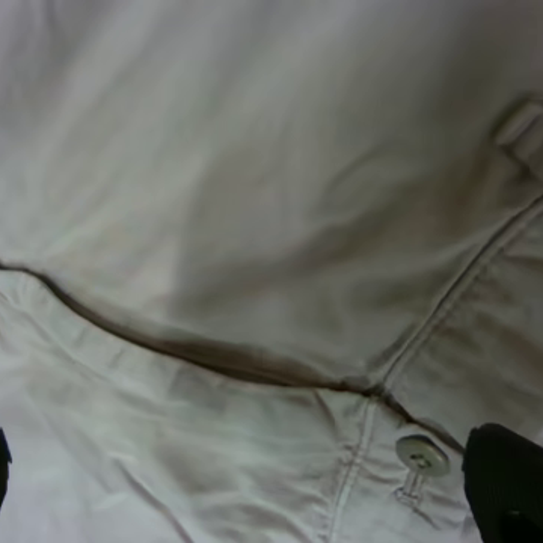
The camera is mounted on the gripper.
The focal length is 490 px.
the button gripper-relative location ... Right 6.4 cm, down 5.6 cm and forward 5.3 cm
